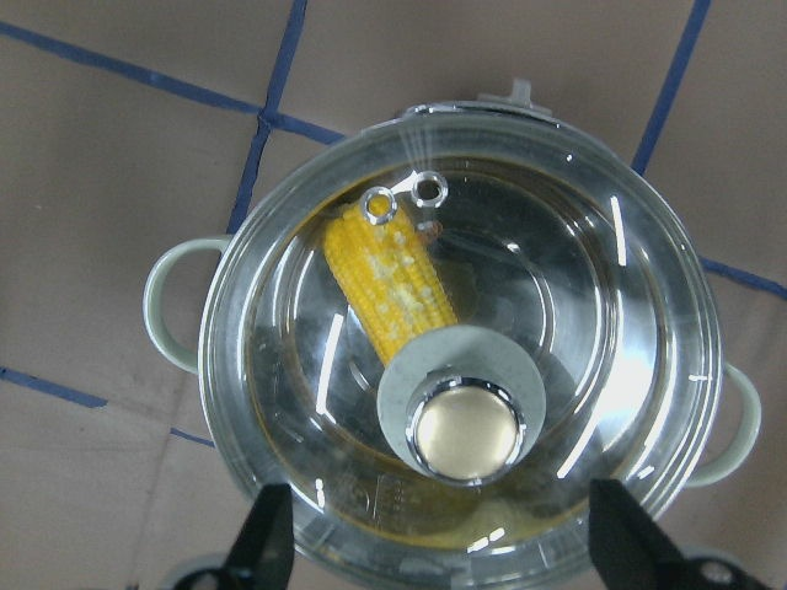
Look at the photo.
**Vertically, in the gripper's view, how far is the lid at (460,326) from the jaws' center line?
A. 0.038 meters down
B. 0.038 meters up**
B. 0.038 meters up

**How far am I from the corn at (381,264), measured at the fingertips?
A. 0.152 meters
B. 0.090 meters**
A. 0.152 meters

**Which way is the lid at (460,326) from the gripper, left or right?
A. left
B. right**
B. right

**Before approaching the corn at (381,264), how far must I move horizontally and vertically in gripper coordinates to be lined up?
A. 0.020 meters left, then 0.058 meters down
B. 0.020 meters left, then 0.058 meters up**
B. 0.020 meters left, then 0.058 meters up

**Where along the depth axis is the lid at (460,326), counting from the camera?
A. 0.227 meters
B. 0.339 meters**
A. 0.227 meters

